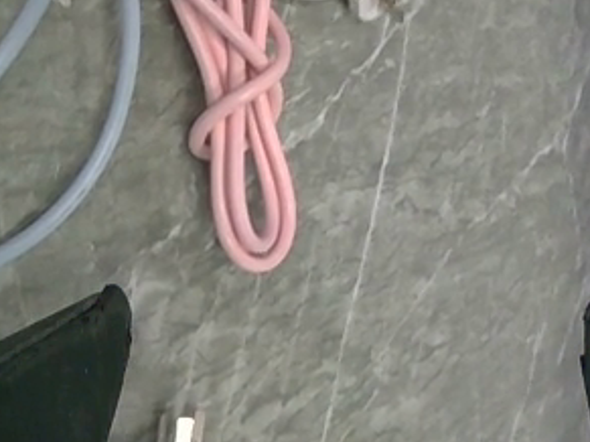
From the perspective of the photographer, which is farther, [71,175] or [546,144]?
[546,144]

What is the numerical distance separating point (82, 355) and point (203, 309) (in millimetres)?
252

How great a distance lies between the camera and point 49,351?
0.121 meters

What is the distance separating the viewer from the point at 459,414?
54.4 centimetres

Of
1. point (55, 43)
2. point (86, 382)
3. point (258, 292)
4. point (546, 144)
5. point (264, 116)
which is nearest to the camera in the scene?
point (86, 382)

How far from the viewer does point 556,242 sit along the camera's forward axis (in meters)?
0.626

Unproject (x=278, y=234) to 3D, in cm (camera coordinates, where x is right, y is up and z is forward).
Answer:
(-0.7, -0.6, 37.1)

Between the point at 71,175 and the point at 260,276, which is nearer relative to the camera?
the point at 71,175

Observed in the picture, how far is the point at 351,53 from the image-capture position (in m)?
0.440

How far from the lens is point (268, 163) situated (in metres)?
0.370

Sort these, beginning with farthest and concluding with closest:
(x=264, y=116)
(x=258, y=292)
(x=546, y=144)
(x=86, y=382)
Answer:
(x=546, y=144)
(x=258, y=292)
(x=264, y=116)
(x=86, y=382)

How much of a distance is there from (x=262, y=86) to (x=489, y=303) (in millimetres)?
294

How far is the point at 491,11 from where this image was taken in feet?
1.747

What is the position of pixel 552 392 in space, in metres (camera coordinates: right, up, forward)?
(0.214, -0.143, 0.641)

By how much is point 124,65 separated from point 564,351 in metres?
0.473

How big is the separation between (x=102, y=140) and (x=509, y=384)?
390 millimetres

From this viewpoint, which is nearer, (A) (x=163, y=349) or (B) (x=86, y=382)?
(B) (x=86, y=382)

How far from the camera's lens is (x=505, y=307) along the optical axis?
1.892 ft

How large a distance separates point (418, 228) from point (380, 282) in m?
0.047

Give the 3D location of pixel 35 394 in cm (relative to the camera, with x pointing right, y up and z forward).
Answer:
(-3.6, -2.4, 11.6)

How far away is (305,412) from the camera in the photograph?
437 mm

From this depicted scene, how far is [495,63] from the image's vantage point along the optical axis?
54.2cm

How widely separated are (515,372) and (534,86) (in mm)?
218
